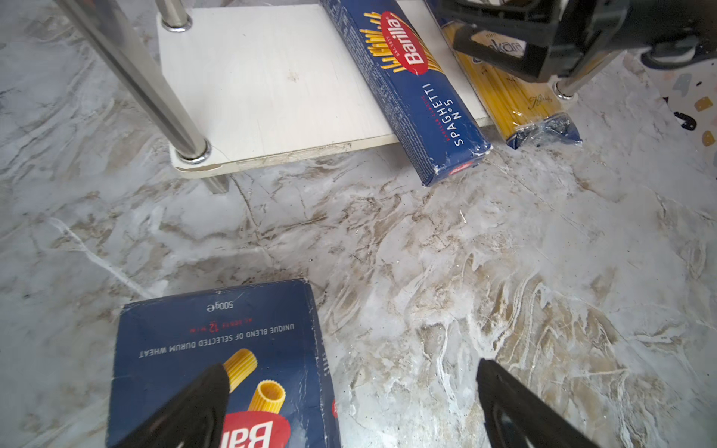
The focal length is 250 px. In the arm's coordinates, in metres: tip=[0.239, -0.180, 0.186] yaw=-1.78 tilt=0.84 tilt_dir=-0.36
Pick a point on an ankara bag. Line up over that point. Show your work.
Ankara bag: at (508, 100)
Spot straight below the gripper: (325, 348)
Offset right in the image ≈ 0.193 m
Offset up in the image ≈ 0.247 m
Image right, in the arm's axes = (cos(yaw), sin(yaw)) = (cos(-1.78), sin(-1.78)) = (-0.208, -0.978)
Image up, in the arm's axes = (-sin(yaw), cos(yaw)) = (0.978, -0.208)
Move = offset right · image right + offset up · image up = 0.193 · (-0.208, -0.978) + 0.247 · (0.978, -0.208) = (0.201, -0.240) m
New position = tip + move = (0.239, -0.180) + (0.201, -0.240) = (0.440, -0.420) m
Distance to move = √(0.201² + (-0.240)²) = 0.313 m
Lined up before the move (within 0.02 m)? 0.313 ≥ 0.02, so no
